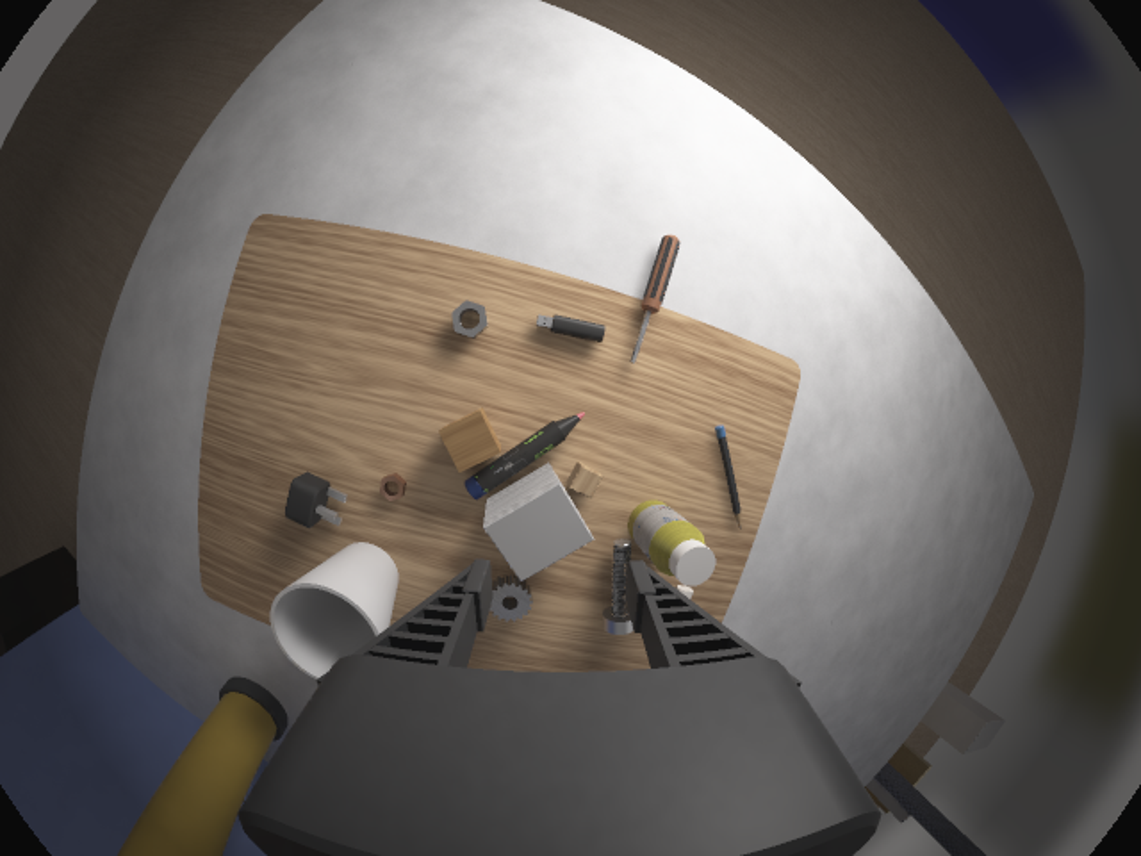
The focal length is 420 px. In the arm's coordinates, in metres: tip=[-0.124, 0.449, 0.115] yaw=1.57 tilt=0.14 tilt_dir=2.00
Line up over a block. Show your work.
Block: pixel (535, 523)
Spot straight below the gripper: (536, 500)
Offset right in the image: about 0.000 m
Offset up in the image: about -0.016 m
Image right, in the arm's axes = (cos(yaw), sin(yaw)) = (cos(1.57), sin(1.57)) = (0.001, 1.000)
Image up, in the arm's axes = (-sin(yaw), cos(yaw)) = (-1.000, 0.001)
Move = offset right * image right + offset up * image up = 0.000 * (0.001, 1.000) + (-0.016) * (-1.000, 0.001) = (0.016, 0.000) m
Goal = tip + move = (-0.124, 0.449) + (0.016, 0.000) = (-0.108, 0.449) m
Distance to move = sqrt(0.016^2 + 0.000^2) = 0.016 m
Lined up to begin with (within 0.02 m)? 0.016 < 0.02, so yes
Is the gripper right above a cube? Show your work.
Cube: pixel (469, 439)
Spot straight below the gripper: (536, 500)
Offset right in the image: about -0.045 m
Offset up in the image: about 0.035 m
Image right, in the arm's axes = (cos(yaw), sin(yaw)) = (cos(1.57), sin(1.57)) = (0.001, 1.000)
Image up, in the arm's axes = (-sin(yaw), cos(yaw)) = (-1.000, 0.001)
Move = offset right * image right + offset up * image up = -0.045 * (0.001, 1.000) + 0.035 * (-1.000, 0.001) = (-0.035, -0.045) m
Goal = tip + move = (-0.124, 0.449) + (-0.035, -0.045) = (-0.159, 0.404) m
Distance to move = sqrt((-0.035)^2 + (-0.045)^2) = 0.057 m
Lined up (within 0.02 m)? 0.057 >= 0.02, so no
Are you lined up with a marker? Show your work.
Marker: pixel (521, 455)
Spot straight below the gripper: (536, 500)
Offset right in the image: about -0.007 m
Offset up in the image: about 0.020 m
Image right, in the arm's axes = (cos(yaw), sin(yaw)) = (cos(1.57), sin(1.57)) = (0.001, 1.000)
Image up, in the arm's axes = (-sin(yaw), cos(yaw)) = (-1.000, 0.001)
Move = offset right * image right + offset up * image up = -0.007 * (0.001, 1.000) + 0.020 * (-1.000, 0.001) = (-0.020, -0.007) m
Goal = tip + move = (-0.124, 0.449) + (-0.020, -0.007) = (-0.144, 0.442) m
Distance to move = sqrt((-0.020)^2 + (-0.007)^2) = 0.021 m
Lined up (within 0.02 m)? 0.021 >= 0.02, so no
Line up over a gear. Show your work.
Gear: pixel (510, 605)
Spot straight below the gripper: (536, 500)
Offset right in the image: about -0.018 m
Offset up in the image: about -0.113 m
Image right, in the arm's axes = (cos(yaw), sin(yaw)) = (cos(1.57), sin(1.57)) = (0.001, 1.000)
Image up, in the arm's axes = (-sin(yaw), cos(yaw)) = (-1.000, 0.001)
Move = offset right * image right + offset up * image up = -0.018 * (0.001, 1.000) + (-0.113) * (-1.000, 0.001) = (0.113, -0.018) m
Goal = tip + move = (-0.124, 0.449) + (0.113, -0.018) = (-0.011, 0.431) m
Distance to move = sqrt(0.113^2 + (-0.018)^2) = 0.114 m
Lined up to begin with (within 0.02 m)? 0.114 >= 0.02, so no
